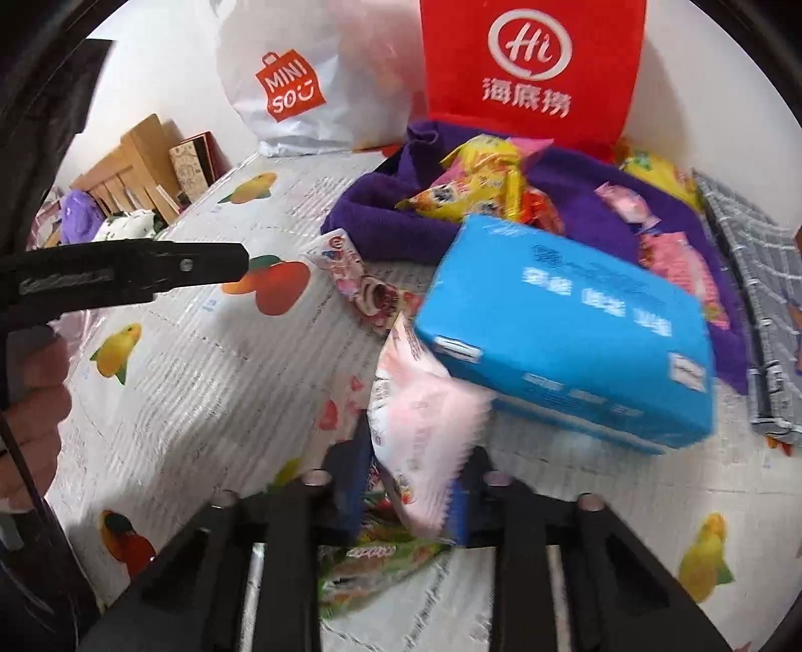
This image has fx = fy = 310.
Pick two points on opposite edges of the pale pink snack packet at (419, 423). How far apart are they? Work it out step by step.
Real size ≈ 3.6 cm
Edges: (369, 402), (474, 446)
Apparent size = √((474 − 369)² + (446 − 402)²) = 114 px
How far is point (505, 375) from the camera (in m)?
0.119
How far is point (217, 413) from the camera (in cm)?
16.1
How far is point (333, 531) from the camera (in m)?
0.065
